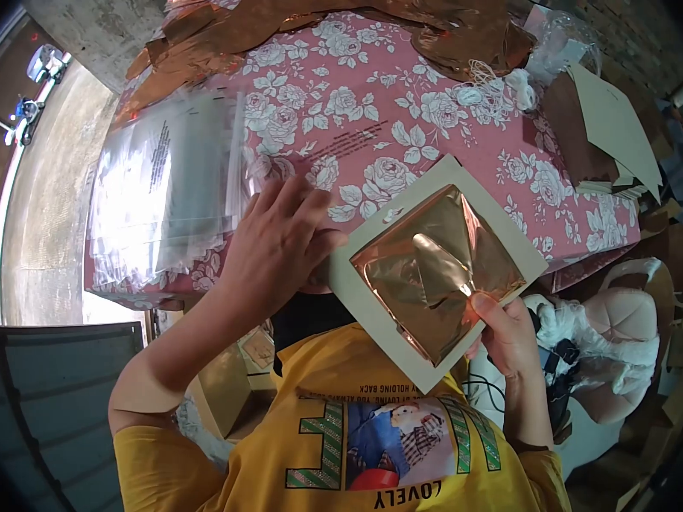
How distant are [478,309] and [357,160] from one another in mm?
201

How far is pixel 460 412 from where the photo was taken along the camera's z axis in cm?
18.9

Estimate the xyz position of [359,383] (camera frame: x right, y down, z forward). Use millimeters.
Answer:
(19, 140, 262)

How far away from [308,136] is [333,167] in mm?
52

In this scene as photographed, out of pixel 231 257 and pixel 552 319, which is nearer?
pixel 231 257

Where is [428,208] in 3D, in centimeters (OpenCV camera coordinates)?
(8.7, -4.7, 25.0)

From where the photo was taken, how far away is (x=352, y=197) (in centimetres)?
26.8

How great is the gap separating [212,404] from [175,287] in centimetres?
70.7

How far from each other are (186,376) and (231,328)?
78 mm

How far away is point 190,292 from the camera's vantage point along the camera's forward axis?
0.885ft

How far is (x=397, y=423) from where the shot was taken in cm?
18.8

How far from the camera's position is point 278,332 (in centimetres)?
55.2

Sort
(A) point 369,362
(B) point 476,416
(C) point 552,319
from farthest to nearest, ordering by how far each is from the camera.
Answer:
(C) point 552,319, (A) point 369,362, (B) point 476,416

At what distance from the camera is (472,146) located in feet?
0.879

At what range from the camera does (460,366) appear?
1.413 feet

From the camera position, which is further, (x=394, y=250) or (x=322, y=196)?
(x=394, y=250)

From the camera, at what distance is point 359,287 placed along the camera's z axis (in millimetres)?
245

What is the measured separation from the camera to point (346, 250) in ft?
0.854

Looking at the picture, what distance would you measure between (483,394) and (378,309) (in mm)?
546

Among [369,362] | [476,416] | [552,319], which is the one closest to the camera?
[476,416]

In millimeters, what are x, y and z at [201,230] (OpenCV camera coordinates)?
(-159, -28, 267)

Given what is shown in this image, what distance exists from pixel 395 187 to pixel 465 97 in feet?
0.552

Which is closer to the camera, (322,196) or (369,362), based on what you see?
(322,196)
